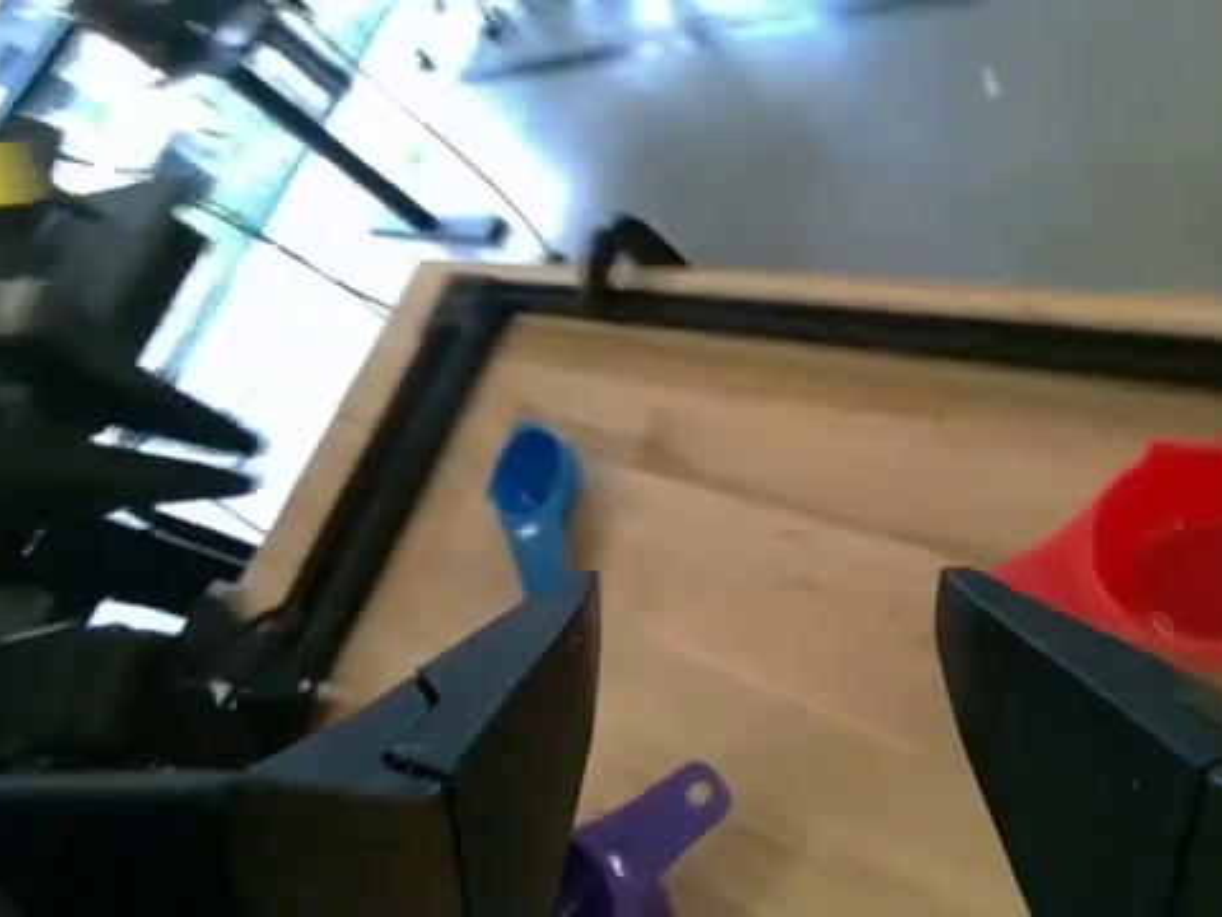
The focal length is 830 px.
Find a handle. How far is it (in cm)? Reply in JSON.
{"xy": [647, 831], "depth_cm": 34.8}
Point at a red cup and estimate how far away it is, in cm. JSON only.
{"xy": [1190, 564], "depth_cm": 31.8}
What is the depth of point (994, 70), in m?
1.576
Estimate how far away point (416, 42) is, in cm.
280.1
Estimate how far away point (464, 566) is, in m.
0.560
